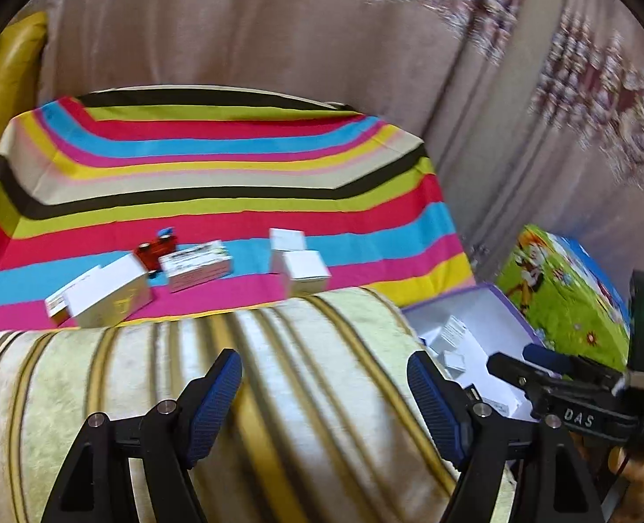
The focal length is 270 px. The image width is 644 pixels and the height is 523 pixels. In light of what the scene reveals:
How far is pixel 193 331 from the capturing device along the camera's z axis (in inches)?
6.41

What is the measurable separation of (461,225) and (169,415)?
1210 millimetres

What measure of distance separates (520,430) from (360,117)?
0.769 metres

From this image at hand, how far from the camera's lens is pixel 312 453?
10.5 centimetres

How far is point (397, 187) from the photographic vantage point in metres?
0.505

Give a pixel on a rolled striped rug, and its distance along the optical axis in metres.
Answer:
[248,384], 0.131 metres

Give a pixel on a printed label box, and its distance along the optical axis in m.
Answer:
[195,266], 0.250 m

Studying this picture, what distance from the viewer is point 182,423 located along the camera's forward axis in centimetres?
6.1

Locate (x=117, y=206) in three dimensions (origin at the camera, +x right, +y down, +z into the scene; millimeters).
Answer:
(-302, -88, 316)

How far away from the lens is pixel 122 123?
17.64 inches

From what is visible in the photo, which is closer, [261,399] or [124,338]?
[261,399]

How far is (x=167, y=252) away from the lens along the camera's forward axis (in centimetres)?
25.5

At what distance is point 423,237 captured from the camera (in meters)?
0.438

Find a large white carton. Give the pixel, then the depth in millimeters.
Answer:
(105, 296), 173 millimeters

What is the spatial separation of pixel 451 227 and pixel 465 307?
0.151 meters

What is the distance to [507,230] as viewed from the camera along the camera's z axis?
2.967 feet

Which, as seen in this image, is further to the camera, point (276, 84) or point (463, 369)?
point (276, 84)

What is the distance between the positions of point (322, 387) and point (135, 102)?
2.308 feet

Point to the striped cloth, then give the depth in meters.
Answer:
[222, 160], 0.512 meters

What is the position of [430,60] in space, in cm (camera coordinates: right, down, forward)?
(26.9, -51.2, 50.7)

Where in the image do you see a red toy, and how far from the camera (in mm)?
(151, 250), 239 mm

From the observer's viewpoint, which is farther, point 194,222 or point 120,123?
point 120,123
